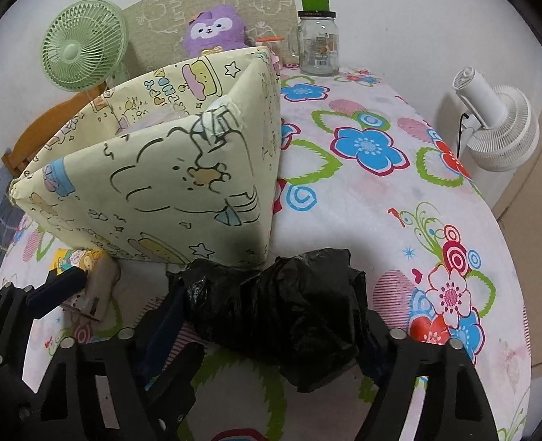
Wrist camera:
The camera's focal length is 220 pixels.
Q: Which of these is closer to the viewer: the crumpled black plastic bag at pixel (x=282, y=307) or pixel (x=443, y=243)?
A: The crumpled black plastic bag at pixel (x=282, y=307)
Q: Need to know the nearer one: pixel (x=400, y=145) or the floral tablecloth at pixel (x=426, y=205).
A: The floral tablecloth at pixel (x=426, y=205)
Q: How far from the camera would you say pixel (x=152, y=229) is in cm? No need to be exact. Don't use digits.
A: Ten centimetres
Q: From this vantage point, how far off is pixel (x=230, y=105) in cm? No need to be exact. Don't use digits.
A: Six centimetres
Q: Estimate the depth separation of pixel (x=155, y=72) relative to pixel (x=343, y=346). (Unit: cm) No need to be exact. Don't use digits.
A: Nine centimetres
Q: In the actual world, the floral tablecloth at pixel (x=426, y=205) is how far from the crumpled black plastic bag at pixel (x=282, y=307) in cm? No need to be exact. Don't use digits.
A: Fifteen centimetres
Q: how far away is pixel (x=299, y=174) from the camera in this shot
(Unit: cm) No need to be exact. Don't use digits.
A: Eighteen centimetres
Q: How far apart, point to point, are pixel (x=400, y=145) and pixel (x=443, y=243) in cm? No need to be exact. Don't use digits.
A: Twelve centimetres
